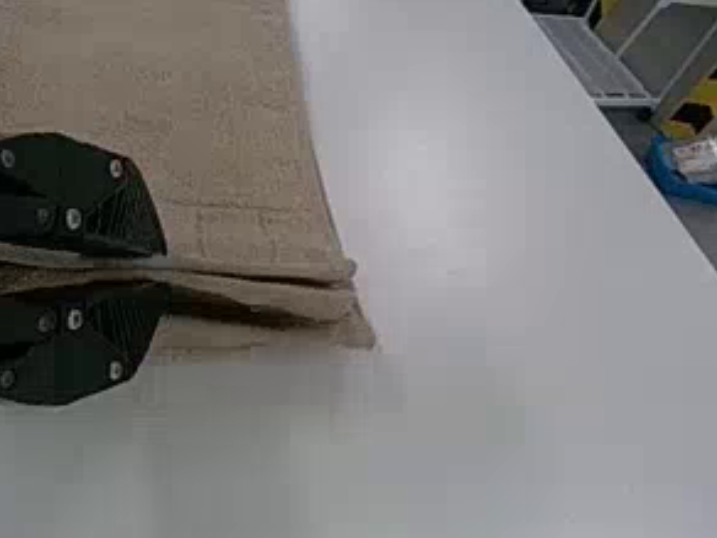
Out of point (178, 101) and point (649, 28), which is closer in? point (178, 101)
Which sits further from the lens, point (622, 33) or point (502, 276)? point (622, 33)
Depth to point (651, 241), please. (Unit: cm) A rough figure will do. approximately 34 centimetres
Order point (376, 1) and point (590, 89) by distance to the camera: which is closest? point (376, 1)
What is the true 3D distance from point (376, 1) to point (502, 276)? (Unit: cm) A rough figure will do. approximately 28 centimetres
